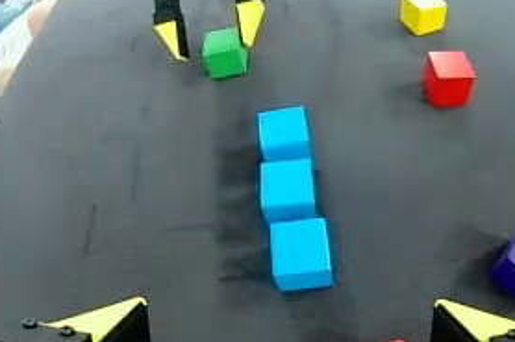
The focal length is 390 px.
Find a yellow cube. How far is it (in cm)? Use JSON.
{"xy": [425, 12], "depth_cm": 30.8}
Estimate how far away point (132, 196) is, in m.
0.267
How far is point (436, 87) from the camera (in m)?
0.267
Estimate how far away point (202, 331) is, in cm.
20.7
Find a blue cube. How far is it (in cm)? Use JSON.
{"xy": [301, 257], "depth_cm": 19.6}
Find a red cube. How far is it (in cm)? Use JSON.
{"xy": [449, 80], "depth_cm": 25.9}
